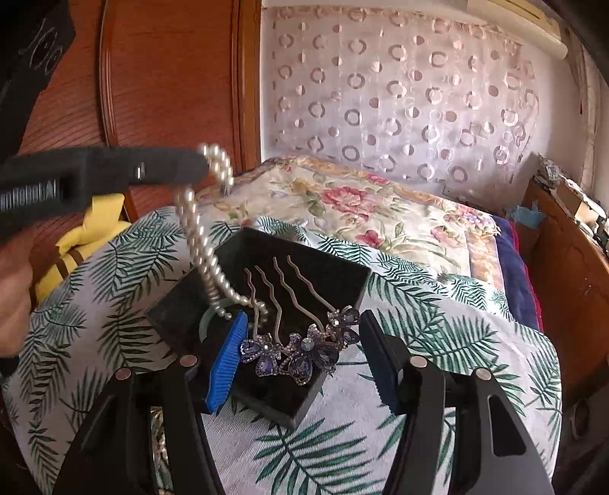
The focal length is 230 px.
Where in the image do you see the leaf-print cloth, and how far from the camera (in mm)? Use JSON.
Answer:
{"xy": [456, 342], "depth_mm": 183}

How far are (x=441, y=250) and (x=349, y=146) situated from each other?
4.623 feet

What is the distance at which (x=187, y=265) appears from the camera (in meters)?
0.262

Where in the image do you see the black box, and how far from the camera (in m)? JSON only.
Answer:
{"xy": [304, 403], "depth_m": 0.109}

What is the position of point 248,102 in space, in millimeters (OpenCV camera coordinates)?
(-488, -1360, 1707)

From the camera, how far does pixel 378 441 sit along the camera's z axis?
0.124 meters

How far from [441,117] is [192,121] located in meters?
1.685

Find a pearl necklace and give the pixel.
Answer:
(201,243)

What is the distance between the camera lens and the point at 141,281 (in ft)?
0.784

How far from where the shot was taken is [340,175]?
1222 millimetres

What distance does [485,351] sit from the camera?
17.0 centimetres

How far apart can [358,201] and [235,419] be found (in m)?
0.993

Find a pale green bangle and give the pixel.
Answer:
(207, 322)

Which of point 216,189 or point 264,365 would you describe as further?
point 216,189

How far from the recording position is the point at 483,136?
1215 mm

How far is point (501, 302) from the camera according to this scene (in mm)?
544

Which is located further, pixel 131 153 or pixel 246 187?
pixel 246 187

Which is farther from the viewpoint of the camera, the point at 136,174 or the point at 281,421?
the point at 281,421

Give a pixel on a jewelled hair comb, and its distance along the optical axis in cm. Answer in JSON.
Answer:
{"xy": [300, 352], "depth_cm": 10.7}

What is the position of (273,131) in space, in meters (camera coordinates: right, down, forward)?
(-0.286, -1.209, 2.020)

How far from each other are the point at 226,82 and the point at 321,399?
1308 mm

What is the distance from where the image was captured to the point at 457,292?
55.8 centimetres
